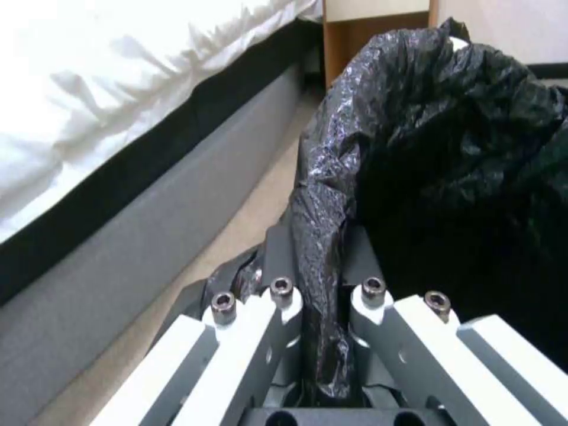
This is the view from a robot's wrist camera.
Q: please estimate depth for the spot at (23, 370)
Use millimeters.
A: approximately 467 mm
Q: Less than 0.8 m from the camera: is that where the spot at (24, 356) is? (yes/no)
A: yes
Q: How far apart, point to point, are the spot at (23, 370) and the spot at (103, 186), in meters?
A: approximately 0.253 m
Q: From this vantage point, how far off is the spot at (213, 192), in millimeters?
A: approximately 761 mm
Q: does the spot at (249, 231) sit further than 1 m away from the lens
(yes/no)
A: no
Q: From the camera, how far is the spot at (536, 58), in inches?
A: approximately 45.3 in
